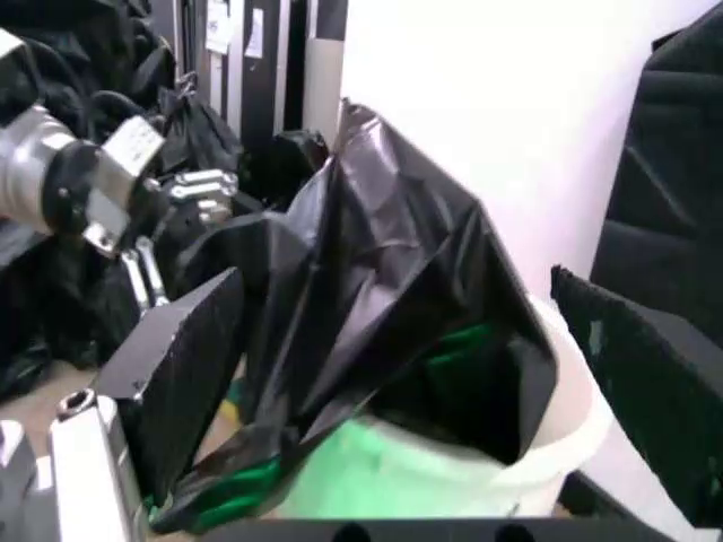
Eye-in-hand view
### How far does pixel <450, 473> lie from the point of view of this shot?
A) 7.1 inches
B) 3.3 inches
A

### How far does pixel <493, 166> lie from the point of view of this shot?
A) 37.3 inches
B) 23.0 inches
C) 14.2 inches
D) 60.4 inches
B

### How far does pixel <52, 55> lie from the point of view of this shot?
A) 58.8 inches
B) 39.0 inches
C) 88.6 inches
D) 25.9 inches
D

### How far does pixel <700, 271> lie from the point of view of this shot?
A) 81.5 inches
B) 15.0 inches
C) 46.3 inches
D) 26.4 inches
B

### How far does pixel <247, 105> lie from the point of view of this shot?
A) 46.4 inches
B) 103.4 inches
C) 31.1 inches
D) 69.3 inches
A

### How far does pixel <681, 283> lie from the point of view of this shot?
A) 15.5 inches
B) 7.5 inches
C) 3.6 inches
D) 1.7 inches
A

